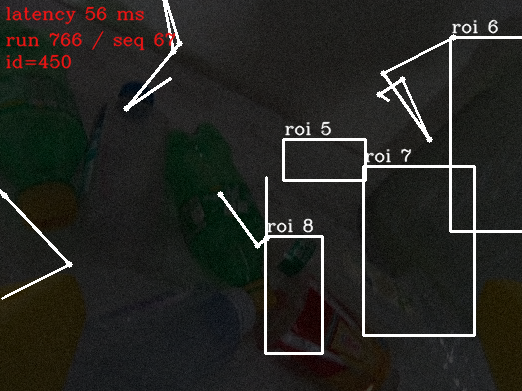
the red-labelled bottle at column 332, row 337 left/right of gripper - right
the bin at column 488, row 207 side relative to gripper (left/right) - right
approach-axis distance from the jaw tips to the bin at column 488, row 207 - 249 millimetres
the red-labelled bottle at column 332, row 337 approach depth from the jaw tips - 114 millimetres
